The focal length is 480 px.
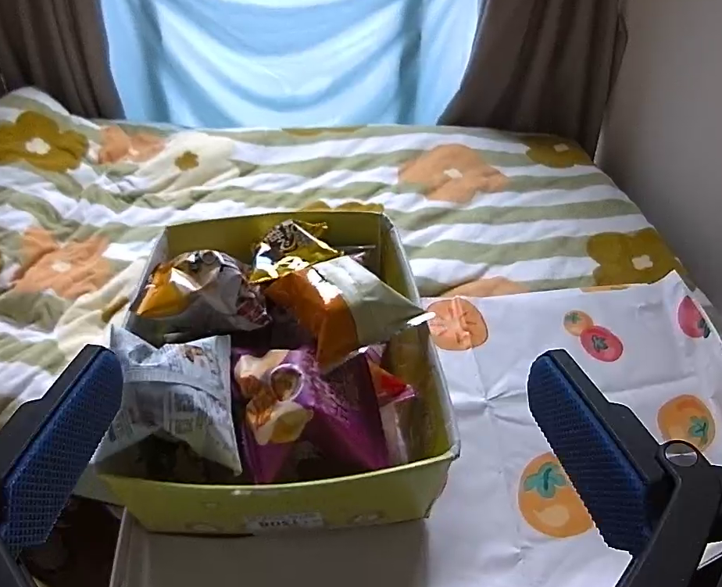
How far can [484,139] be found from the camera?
1366 mm

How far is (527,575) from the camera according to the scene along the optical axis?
0.34 meters

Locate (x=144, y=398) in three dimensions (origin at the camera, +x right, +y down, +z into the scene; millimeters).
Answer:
(-138, 72, 285)

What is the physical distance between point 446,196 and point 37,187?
39.47 inches

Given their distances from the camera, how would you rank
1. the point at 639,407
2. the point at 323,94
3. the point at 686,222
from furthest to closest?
the point at 323,94, the point at 686,222, the point at 639,407

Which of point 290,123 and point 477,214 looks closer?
point 477,214

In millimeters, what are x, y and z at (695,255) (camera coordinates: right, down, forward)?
(895, -60, 1063)

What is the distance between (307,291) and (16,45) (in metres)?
1.52

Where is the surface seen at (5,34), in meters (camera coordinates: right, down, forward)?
(-1.167, -0.799, 1.082)

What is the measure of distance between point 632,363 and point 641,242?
60.2cm

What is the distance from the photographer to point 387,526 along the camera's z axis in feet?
1.26

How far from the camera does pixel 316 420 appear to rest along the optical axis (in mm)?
326

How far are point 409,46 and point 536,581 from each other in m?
1.59

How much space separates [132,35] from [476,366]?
155.1 cm

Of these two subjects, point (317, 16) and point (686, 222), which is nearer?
point (686, 222)

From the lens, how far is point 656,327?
57.1cm

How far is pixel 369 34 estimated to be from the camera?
145.3cm

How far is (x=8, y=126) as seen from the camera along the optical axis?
1007mm

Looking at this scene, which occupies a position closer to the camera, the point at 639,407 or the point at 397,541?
the point at 397,541

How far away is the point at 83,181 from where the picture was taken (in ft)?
3.46

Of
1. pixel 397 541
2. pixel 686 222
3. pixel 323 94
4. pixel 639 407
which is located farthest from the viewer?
pixel 323 94

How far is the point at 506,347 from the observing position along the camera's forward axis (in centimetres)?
54.6

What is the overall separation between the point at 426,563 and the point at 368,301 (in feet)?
0.75
